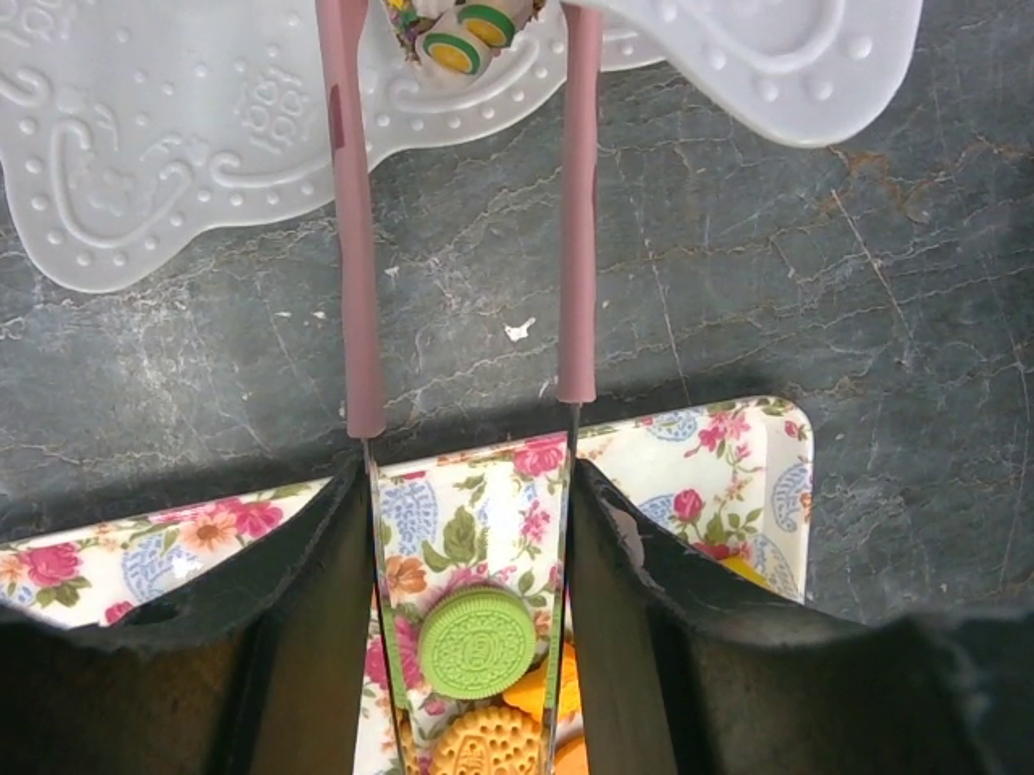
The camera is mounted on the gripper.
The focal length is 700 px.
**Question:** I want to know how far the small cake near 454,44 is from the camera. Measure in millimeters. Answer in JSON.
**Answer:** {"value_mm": 161}

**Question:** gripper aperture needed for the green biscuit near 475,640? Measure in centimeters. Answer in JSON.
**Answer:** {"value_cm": 4.4}

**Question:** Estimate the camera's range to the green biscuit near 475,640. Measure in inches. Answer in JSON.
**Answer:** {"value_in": 10.0}

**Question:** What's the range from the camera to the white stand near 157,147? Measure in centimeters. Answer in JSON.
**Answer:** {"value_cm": 18.0}

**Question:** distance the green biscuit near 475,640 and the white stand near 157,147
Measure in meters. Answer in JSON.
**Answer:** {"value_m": 0.189}

